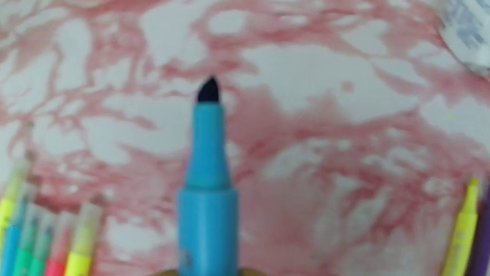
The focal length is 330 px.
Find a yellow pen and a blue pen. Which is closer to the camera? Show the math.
Yellow pen: pixel (85, 234), depth ~ 19.2 cm
Blue pen: pixel (208, 196), depth ~ 7.1 cm
Depths: 7.1 < 19.2
Closer to the camera: blue pen
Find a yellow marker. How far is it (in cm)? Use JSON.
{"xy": [7, 206], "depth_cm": 20.5}
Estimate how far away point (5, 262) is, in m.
0.187
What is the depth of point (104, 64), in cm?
24.8
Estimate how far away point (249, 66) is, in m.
0.226
